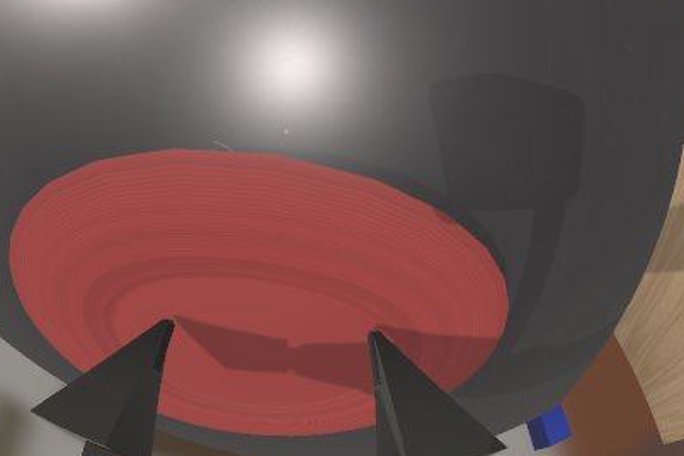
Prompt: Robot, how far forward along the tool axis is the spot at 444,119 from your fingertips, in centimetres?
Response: 0.7 centimetres.

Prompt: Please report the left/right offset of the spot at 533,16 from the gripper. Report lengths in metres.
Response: Right 0.072 metres.

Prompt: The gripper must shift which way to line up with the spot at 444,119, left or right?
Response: Right.

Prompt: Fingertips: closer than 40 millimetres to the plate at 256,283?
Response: Yes.

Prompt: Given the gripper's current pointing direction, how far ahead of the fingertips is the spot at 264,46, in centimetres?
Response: 0.6 centimetres.

